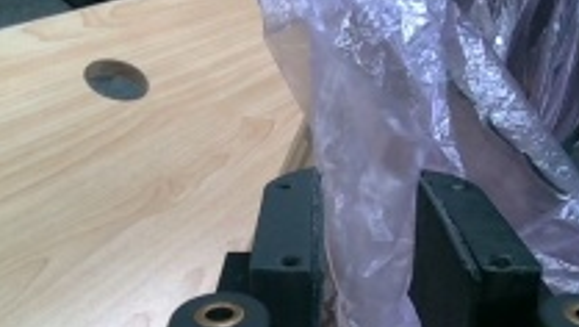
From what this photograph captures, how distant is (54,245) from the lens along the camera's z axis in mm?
357

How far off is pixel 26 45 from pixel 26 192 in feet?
0.489

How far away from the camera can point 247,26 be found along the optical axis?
611 mm

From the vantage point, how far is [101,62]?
1.606 feet

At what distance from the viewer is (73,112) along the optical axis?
1.441 feet

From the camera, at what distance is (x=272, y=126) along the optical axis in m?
0.512

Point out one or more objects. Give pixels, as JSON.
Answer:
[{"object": "plastic bag", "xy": [422, 65]}]

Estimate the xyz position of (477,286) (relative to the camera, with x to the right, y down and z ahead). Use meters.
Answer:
(0.024, 0.016, 0.074)

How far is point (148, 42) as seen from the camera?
0.531 meters

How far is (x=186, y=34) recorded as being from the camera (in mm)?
561

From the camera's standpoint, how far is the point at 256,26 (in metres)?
0.616

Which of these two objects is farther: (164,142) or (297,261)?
(164,142)

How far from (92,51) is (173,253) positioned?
20.3 cm

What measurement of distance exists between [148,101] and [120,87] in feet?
0.079

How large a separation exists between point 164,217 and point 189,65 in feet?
0.577

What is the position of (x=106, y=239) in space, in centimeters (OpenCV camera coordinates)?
(-11.2, 4.7, 37.3)

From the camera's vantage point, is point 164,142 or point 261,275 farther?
point 164,142

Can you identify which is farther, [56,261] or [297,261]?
[56,261]
